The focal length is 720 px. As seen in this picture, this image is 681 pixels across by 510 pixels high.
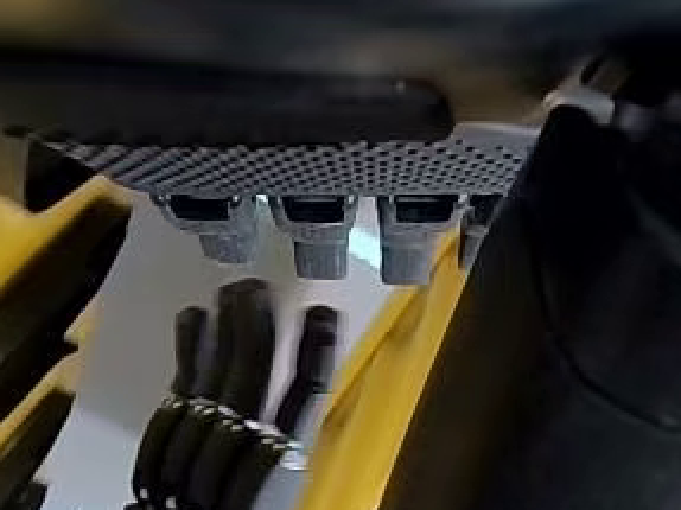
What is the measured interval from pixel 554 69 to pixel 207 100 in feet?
0.087

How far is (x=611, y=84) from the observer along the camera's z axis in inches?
2.17

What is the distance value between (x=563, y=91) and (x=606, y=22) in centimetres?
1.1

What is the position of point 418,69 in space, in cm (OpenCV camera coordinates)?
(0.6, -1.3, 5.2)

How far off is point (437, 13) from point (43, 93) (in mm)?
32

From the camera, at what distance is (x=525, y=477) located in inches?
2.24

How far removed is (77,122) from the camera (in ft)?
0.208

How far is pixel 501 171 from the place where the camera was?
95 millimetres

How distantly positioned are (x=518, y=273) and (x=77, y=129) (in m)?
0.040

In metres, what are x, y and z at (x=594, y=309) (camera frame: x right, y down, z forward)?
(0.019, 0.004, 0.052)

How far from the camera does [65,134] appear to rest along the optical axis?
0.223ft

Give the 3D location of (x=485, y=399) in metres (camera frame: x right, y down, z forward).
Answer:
(0.012, 0.013, 0.060)

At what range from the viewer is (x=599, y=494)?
5.5cm

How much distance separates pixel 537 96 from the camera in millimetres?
56

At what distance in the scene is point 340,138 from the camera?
6.6 centimetres

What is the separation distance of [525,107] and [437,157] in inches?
1.38

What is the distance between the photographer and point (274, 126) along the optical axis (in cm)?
6.3
